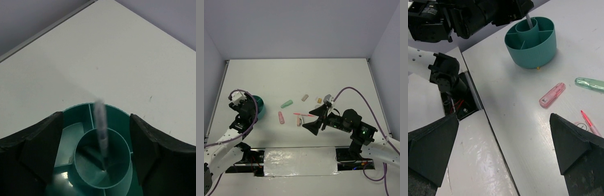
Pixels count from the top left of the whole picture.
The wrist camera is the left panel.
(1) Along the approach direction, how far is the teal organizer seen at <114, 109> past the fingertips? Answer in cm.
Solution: 5.1 cm.
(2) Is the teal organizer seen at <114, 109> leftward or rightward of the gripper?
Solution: Right.
